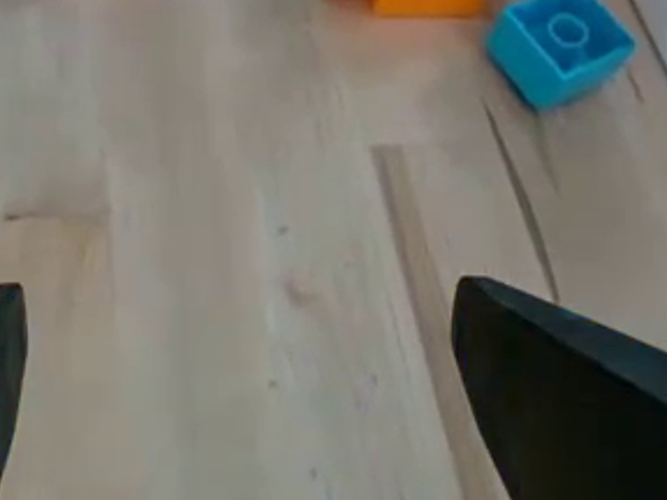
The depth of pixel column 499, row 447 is 4.1 inches.
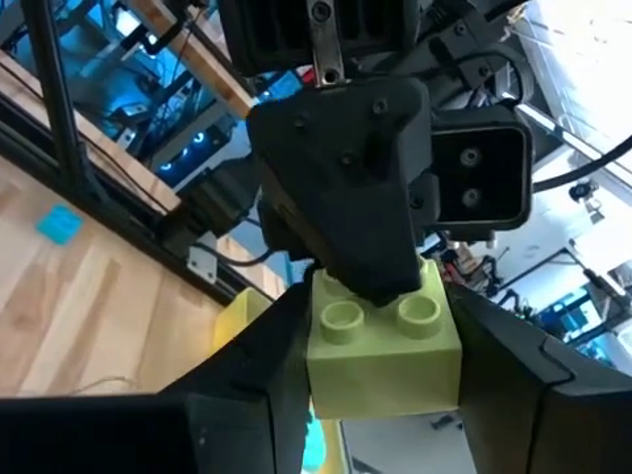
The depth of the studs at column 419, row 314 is 3.5 inches.
